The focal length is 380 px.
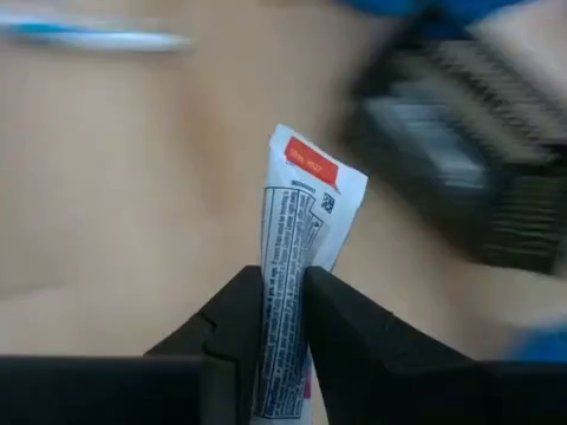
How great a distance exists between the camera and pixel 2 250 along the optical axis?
0.572ft

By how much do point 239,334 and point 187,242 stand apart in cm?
14.5

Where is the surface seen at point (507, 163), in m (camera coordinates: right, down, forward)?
(0.158, -0.035, 0.286)

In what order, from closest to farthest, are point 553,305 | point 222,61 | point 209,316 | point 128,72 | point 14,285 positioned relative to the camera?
point 209,316
point 14,285
point 128,72
point 222,61
point 553,305

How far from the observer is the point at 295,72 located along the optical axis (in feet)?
0.846

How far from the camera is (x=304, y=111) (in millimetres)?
251

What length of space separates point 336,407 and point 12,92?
223mm

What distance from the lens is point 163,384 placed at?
0.108 feet

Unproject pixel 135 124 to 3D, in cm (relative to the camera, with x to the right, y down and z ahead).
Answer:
(-8.5, -5.0, 21.3)

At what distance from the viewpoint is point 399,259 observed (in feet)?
0.795

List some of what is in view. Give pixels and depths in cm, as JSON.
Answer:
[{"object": "white tube", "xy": [294, 254], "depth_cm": 10.2}]

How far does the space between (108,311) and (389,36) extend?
229 millimetres

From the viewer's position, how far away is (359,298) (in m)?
0.085

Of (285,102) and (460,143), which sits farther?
(460,143)

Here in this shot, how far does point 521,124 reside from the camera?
0.265m

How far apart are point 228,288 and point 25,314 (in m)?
0.140

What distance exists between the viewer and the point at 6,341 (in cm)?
16.5

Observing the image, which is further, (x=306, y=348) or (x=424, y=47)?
(x=424, y=47)
